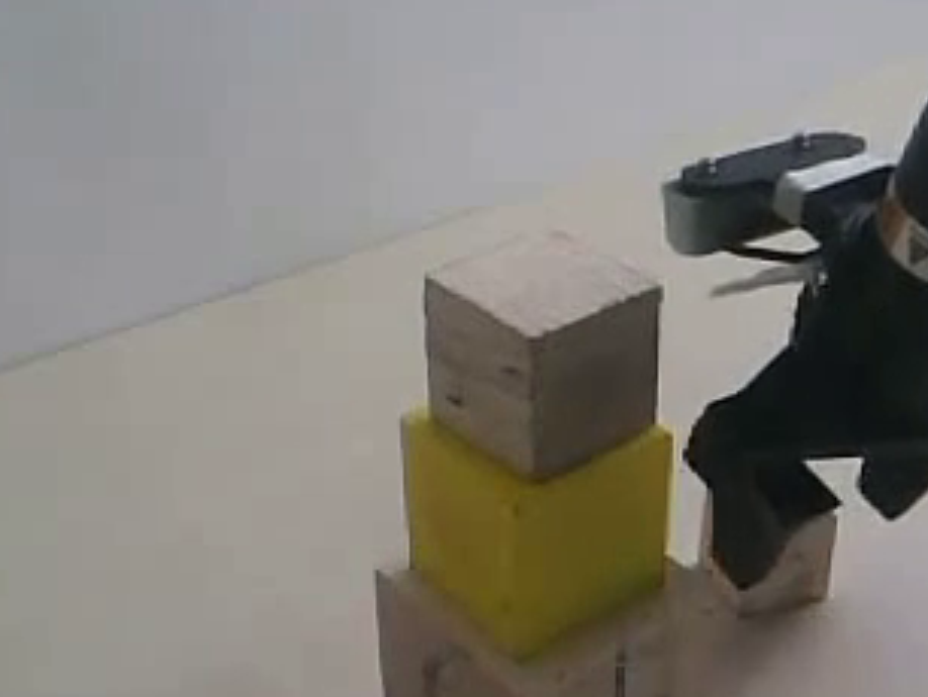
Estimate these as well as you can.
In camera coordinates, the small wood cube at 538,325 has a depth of 0.40 m.
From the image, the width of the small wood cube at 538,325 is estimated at 0.07 m.
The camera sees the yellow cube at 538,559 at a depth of 0.43 m.
